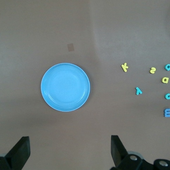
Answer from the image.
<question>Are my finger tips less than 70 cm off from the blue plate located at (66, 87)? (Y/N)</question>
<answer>Y</answer>
